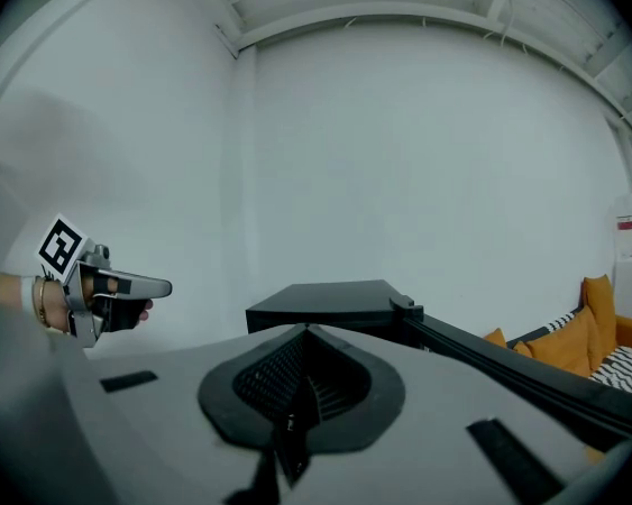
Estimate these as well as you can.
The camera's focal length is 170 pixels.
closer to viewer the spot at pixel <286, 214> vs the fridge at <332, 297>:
the fridge at <332, 297>
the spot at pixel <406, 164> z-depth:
60.6cm
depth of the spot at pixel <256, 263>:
74.3cm
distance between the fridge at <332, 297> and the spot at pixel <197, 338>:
57.9cm
